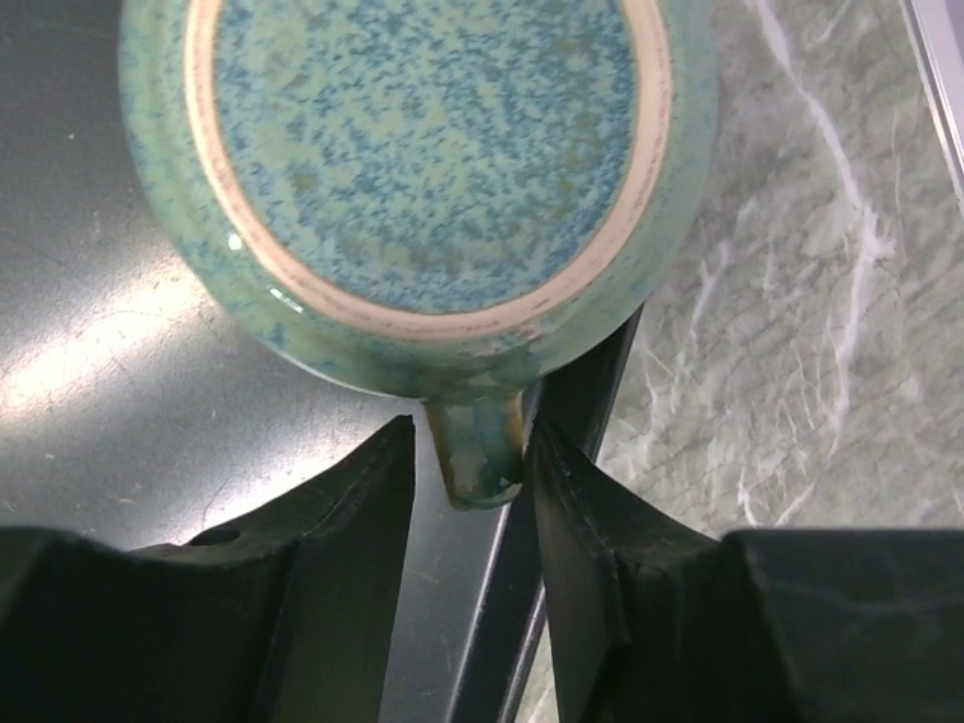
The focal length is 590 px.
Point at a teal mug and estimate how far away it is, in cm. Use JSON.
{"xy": [430, 195], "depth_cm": 8.8}
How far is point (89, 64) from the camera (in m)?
0.151
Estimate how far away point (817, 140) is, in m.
0.181
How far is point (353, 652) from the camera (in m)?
0.085
